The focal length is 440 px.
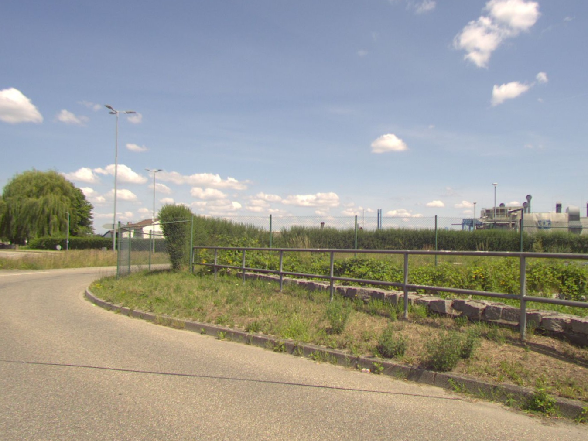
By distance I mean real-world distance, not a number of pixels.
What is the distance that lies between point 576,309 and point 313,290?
24.7 ft

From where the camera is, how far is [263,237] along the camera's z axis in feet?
91.9

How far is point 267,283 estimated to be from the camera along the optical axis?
10.5 metres

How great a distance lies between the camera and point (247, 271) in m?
13.3

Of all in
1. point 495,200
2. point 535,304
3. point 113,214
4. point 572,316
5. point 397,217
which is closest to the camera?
point 572,316

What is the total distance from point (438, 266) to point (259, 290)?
7097 mm

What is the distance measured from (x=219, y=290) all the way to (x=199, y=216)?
11.5 metres

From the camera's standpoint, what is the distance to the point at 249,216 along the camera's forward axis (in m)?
14.9

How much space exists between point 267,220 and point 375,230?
18.8 m

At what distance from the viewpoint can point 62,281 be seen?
17808 mm

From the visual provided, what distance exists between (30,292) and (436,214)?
512 inches

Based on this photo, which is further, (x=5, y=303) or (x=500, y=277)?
(x=500, y=277)

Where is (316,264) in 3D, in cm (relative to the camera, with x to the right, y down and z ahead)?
(76, 141, 1415)

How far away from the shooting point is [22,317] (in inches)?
339

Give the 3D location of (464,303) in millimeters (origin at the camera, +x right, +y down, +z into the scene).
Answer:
(4720, 2227, 11716)

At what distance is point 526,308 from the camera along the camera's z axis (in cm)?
1099

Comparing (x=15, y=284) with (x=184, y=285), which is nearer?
(x=184, y=285)

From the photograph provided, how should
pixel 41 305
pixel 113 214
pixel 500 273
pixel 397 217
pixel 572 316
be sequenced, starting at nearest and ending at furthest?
pixel 41 305 < pixel 572 316 < pixel 500 273 < pixel 397 217 < pixel 113 214

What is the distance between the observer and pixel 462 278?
43.4 ft

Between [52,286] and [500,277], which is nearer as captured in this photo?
[500,277]

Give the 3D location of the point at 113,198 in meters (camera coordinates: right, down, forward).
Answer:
(-12.16, -1.46, 30.21)

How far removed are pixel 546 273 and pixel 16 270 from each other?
23.0 metres

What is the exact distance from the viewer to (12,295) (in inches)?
493
